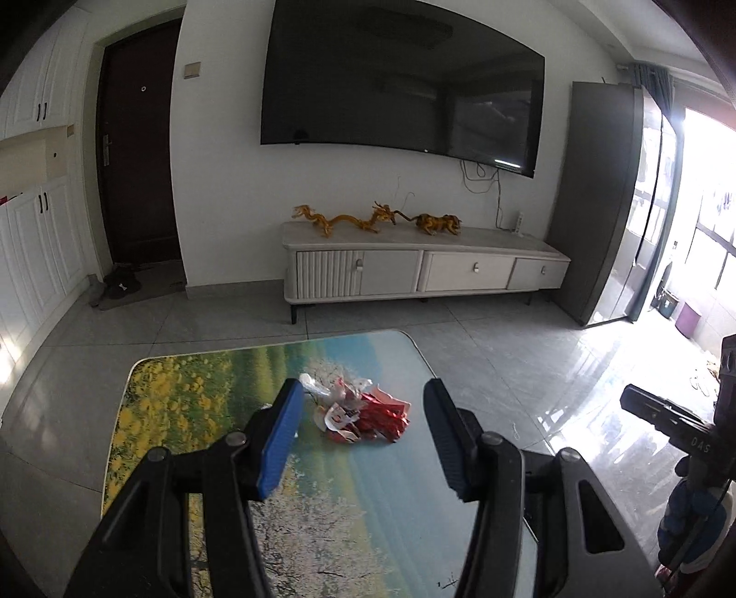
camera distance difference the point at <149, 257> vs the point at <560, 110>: 0.50 m.
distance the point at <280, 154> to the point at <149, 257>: 1.48 m.
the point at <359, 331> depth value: 1.33 m.
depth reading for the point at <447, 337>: 1.34 m.
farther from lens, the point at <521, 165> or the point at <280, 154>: The point at <521, 165>.
